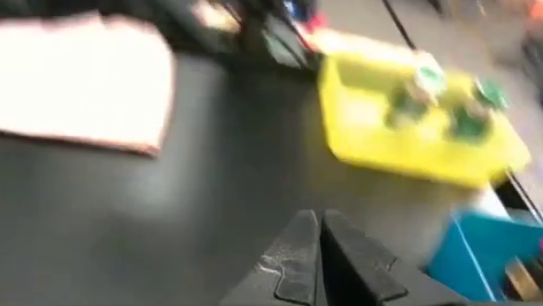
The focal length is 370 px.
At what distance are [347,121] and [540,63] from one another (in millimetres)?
3970

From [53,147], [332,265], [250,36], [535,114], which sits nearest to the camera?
[332,265]

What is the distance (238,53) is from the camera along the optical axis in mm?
579

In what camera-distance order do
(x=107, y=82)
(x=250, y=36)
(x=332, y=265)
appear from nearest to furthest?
(x=332, y=265), (x=107, y=82), (x=250, y=36)

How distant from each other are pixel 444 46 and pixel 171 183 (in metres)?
3.648

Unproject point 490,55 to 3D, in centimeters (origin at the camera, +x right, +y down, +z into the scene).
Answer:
(215.2, -95.3, 359.4)

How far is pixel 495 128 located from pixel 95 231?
484mm

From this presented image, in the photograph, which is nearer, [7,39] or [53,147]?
[53,147]

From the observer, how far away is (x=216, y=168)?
15.86 inches

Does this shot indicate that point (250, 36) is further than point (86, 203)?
Yes

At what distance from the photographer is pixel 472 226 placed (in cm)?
35.2

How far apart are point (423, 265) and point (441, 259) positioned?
0.119 ft

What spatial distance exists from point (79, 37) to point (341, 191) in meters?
0.368

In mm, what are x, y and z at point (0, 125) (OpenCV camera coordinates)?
(-256, -25, 366)

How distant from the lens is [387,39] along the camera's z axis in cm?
307.4

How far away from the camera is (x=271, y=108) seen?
0.513m

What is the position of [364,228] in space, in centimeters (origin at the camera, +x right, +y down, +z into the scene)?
(9.8, 7.9, 38.9)

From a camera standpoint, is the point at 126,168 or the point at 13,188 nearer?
the point at 13,188

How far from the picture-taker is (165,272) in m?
0.303

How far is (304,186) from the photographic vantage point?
1.360 feet

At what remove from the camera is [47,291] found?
0.272 m

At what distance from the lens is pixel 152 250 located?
0.314 m

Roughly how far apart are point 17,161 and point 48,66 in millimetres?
136
